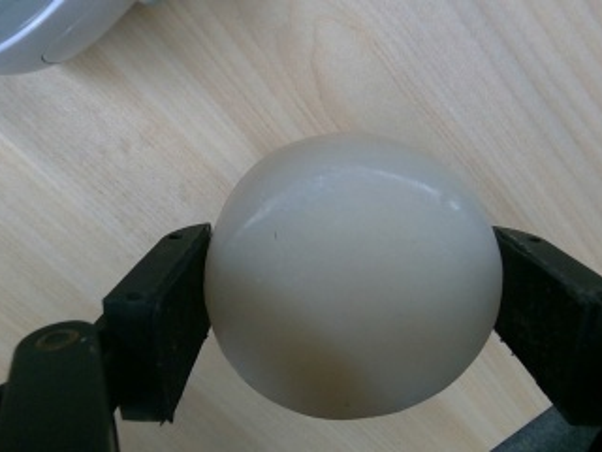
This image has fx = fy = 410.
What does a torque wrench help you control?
It helps you control how tightly a bolt or nut is turned.
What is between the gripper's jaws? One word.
Ball
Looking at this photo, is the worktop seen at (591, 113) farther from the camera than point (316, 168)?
Yes.
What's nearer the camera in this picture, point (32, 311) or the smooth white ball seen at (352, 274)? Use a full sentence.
Of the two, point (32, 311) and the smooth white ball seen at (352, 274), the one nearest the camera is the smooth white ball seen at (352, 274).
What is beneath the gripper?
A pale wood-grain surface is beneath the gripper.
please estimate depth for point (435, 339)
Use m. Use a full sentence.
From where the picture was taken, point (435, 339) is about 0.079 m away.
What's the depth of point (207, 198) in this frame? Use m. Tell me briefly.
From the lens, point (207, 198) is about 0.170 m away.
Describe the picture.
A smooth, round, whitish object sits between two black gripper jaws above a light wood-grain surface, with part of a shiny grey object in the top left corner.
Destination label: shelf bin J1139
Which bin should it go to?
It should go to bin J1139.
